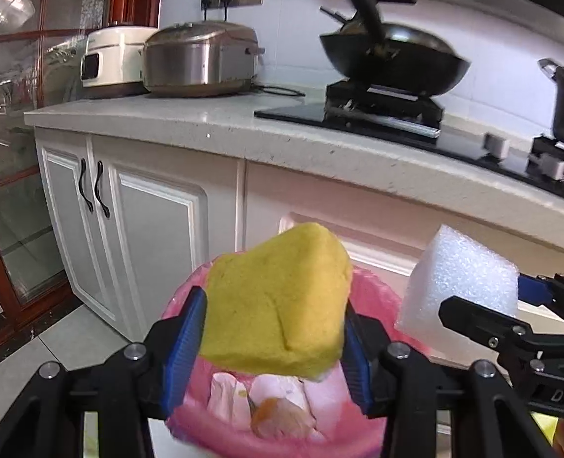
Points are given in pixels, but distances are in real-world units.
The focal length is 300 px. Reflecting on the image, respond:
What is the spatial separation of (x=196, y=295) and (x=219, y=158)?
316mm

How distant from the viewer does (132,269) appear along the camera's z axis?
634 mm

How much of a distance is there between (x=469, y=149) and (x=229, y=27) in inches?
23.65

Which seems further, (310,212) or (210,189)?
(210,189)

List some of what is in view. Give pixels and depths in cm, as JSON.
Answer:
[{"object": "speckled countertop", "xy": [269, 131], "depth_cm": 32.7}, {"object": "pink bag", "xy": [220, 441], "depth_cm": 16.0}, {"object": "yellow sponge", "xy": [276, 303], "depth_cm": 10.7}, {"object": "wok", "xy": [397, 58], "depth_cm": 39.2}]

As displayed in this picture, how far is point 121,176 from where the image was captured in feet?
1.696

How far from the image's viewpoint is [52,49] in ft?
2.320

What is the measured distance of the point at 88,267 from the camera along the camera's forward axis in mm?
759

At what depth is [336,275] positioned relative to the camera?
110 mm

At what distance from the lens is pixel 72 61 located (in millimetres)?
811

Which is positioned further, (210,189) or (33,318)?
(33,318)

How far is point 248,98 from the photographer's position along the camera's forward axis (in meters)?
0.672

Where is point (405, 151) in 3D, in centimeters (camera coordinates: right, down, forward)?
(13.7, -8.4, 30.8)

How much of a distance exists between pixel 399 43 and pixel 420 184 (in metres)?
0.252

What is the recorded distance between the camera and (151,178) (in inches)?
19.03

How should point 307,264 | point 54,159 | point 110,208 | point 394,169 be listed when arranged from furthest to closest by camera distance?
point 54,159
point 110,208
point 394,169
point 307,264

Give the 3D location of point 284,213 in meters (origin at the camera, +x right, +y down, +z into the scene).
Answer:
(0.004, -0.021, 0.394)

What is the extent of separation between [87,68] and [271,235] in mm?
791
